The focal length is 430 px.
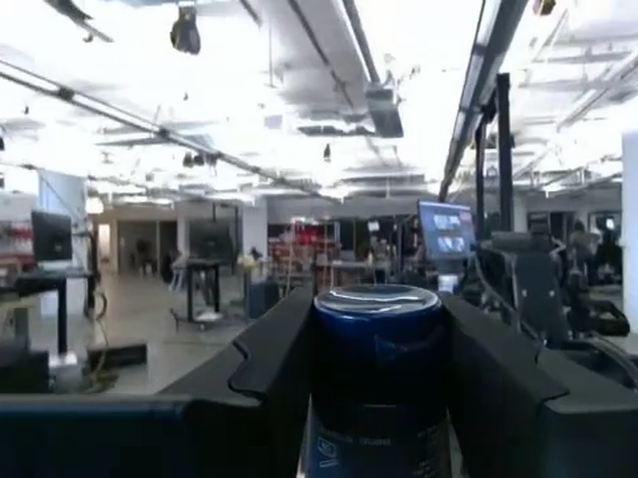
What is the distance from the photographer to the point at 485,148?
3257mm

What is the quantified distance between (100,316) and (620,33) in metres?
6.293

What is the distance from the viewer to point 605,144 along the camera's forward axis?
517.8 cm

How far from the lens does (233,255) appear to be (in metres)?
6.127

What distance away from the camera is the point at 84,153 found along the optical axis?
5.645 m

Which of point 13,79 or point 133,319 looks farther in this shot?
point 133,319

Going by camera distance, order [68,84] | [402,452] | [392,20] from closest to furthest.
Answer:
[402,452], [392,20], [68,84]

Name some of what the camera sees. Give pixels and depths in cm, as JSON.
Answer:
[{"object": "dark navy tube", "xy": [379, 359], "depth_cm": 8.6}]

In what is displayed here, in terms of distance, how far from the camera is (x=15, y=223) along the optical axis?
199.09 inches

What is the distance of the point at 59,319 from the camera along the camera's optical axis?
433.0 cm

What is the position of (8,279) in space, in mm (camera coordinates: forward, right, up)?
(3671, -2601, -341)

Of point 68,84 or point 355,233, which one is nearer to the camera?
point 68,84

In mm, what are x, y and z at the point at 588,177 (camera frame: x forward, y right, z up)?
(5430, 3493, 802)

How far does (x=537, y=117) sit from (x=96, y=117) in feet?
17.001

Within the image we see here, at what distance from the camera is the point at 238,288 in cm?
627.8

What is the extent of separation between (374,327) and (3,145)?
253.79 inches

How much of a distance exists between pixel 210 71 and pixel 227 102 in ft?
2.108

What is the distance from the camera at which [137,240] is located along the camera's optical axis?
6102mm
